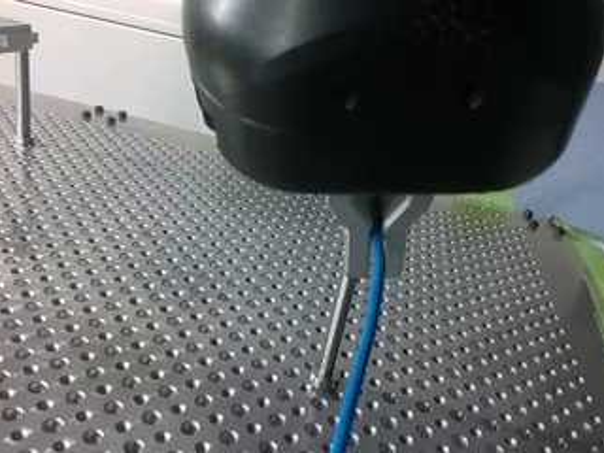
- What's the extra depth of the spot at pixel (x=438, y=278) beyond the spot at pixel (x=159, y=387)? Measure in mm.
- The spot at pixel (x=438, y=278) is 172 mm farther back.
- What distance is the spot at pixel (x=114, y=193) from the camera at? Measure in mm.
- I'd say 516 mm.
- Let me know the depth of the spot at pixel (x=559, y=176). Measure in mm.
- Roughly 846 mm.
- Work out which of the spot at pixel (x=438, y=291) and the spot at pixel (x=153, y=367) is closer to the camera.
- That would be the spot at pixel (x=153, y=367).
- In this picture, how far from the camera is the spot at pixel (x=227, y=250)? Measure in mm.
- About 461 mm from the camera.
